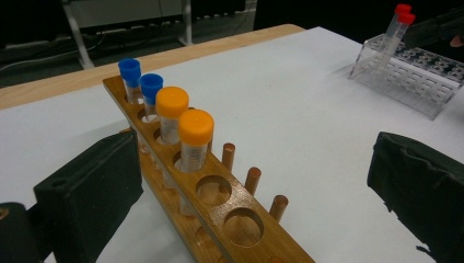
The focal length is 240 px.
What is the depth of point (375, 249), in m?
0.218
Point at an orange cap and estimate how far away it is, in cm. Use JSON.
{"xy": [195, 119], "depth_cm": 14.0}
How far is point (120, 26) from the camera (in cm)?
195.5
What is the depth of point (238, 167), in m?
0.276
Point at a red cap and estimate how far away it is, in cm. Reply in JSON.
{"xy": [406, 18], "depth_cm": 36.0}
